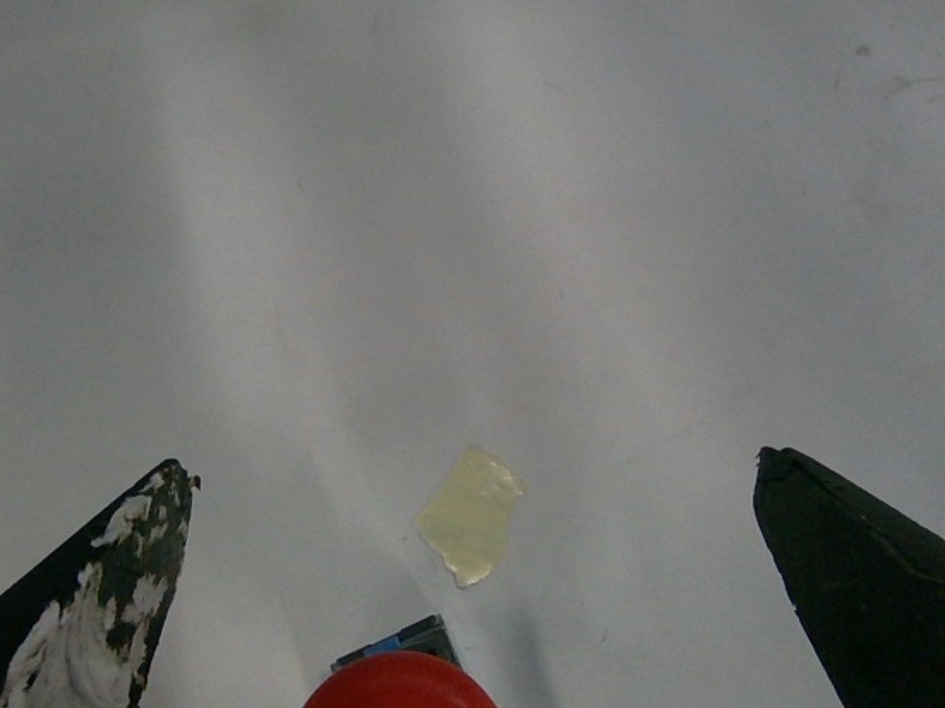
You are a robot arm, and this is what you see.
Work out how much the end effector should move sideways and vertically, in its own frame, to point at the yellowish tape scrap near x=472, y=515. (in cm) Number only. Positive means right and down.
(0.7, 7.3)
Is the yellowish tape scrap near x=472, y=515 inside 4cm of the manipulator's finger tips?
No.
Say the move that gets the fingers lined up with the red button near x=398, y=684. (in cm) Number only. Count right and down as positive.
(-1.2, 3.6)
